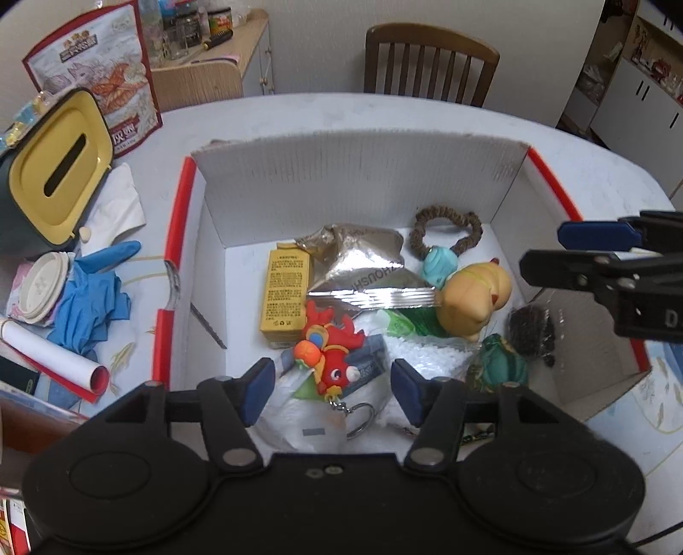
(1) distance from camera to the spot at pixel 583,255, in cm?
Solution: 11 centimeters.
(2) distance from camera to the spot at pixel 456,207, in cm?
Solution: 28 centimeters.
(3) distance from camera to the spot at pixel 319,372, in cm?
Solution: 17 centimeters.
(4) distance from camera to the spot at pixel 300,367, in cm?
Solution: 17 centimeters.
(5) distance from camera to the spot at pixel 329,377, in cm?
Solution: 16 centimeters.
(6) distance from camera to the spot at pixel 328,254, in cm?
Solution: 21 centimeters.
